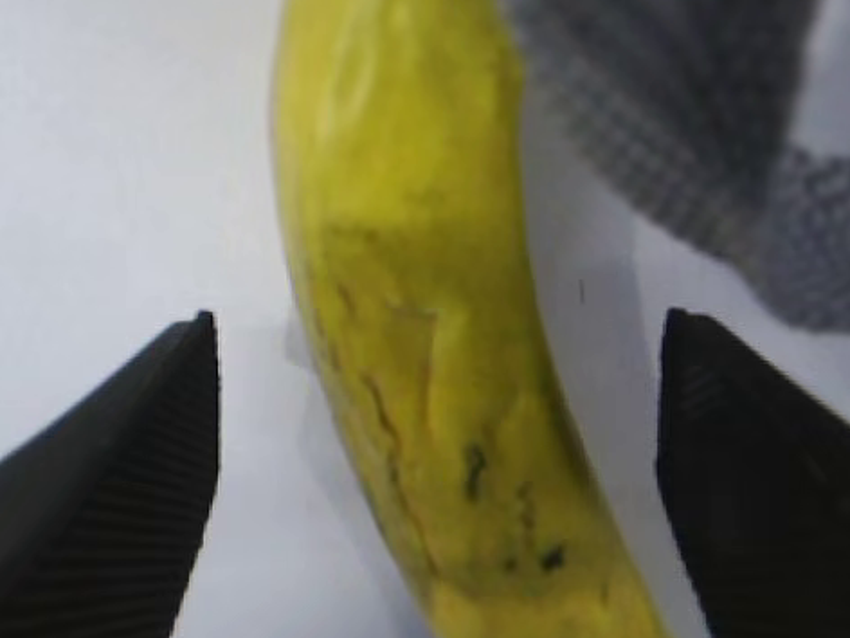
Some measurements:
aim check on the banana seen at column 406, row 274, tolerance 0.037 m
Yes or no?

Yes.

